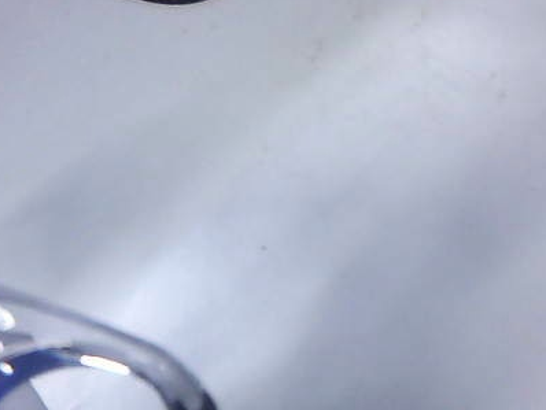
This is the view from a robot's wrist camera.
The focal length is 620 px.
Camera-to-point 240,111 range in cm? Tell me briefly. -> Estimated at 19.2 cm.
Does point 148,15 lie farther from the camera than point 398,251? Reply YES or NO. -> YES
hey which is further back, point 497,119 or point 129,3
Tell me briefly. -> Point 129,3, I'd say.
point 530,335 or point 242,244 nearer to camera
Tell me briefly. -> Point 530,335, it seems.
